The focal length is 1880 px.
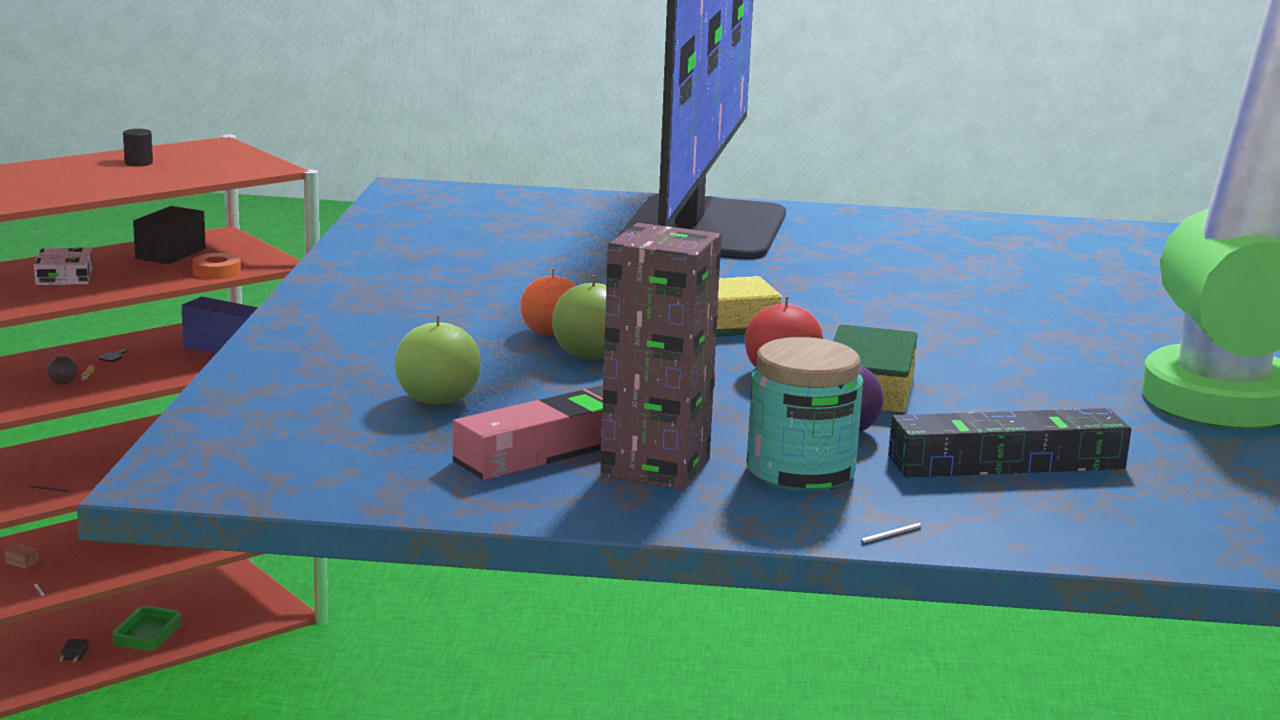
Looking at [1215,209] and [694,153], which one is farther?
[694,153]

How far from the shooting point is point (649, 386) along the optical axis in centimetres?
146.3

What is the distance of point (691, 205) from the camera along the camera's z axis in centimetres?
216.4

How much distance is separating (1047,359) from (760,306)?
0.919 ft

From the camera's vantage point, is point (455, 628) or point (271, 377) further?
point (455, 628)

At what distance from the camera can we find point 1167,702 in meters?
2.748

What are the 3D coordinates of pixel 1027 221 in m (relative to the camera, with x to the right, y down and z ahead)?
(0.470, -0.168, 2.282)

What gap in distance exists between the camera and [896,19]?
4.856 m

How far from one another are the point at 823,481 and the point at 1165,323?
609 mm

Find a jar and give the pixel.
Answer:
(804, 414)

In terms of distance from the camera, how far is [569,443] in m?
1.529

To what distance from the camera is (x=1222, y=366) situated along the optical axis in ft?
5.448

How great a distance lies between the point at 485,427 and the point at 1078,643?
1673 mm

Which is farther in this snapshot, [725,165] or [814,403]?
[725,165]

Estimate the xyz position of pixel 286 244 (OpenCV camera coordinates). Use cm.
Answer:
(-89.8, -29.3, 478.0)

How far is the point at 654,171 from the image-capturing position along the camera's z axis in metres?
5.064

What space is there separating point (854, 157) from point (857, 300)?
10.119 ft

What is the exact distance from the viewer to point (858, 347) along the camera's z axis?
5.570ft
